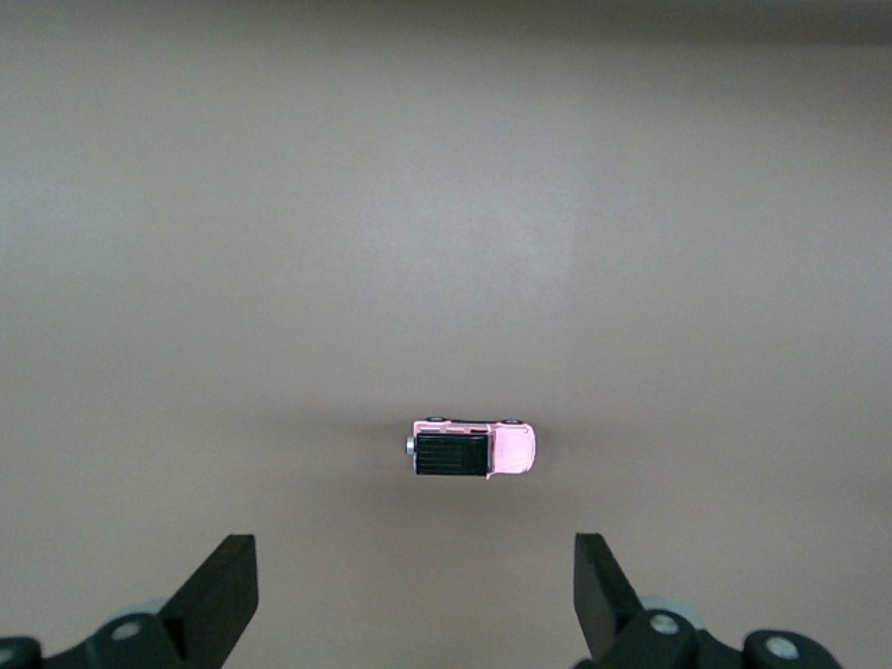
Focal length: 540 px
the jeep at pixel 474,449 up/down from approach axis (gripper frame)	down by 7.6 centimetres
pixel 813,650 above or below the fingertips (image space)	below
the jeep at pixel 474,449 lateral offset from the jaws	right by 3.3 centimetres
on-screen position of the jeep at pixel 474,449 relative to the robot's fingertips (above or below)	above
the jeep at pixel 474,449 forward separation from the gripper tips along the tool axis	35.9 centimetres
